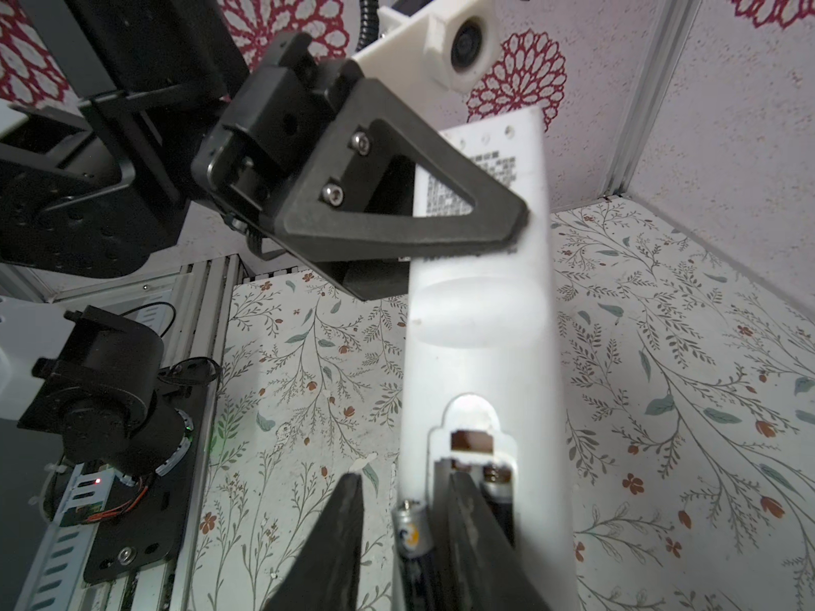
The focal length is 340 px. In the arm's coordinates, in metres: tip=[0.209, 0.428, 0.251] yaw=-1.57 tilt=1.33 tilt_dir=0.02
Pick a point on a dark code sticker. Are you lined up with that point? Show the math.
Dark code sticker: pixel (442, 204)
Where the gripper would land, going straight down: (403, 494)
Offset right in the image ≈ 0.018 m
Offset up in the image ≈ 0.076 m
Image right, in the arm's axes = (cos(yaw), sin(yaw)) = (cos(-1.57), sin(-1.57)) = (0.001, -1.000)
Image up, in the arm's axes = (-sin(yaw), cos(yaw)) = (1.000, 0.001)
Move = offset right · image right + offset up · image up = 0.018 · (0.001, -1.000) + 0.076 · (1.000, 0.001) = (0.076, -0.018) m
Target = tip + move = (0.209, 0.428) + (0.076, -0.018) = (0.285, 0.410) m
Distance to move = √(0.076² + (-0.018)²) = 0.078 m
Lined up (within 0.02 m)? 0.078 ≥ 0.02, so no
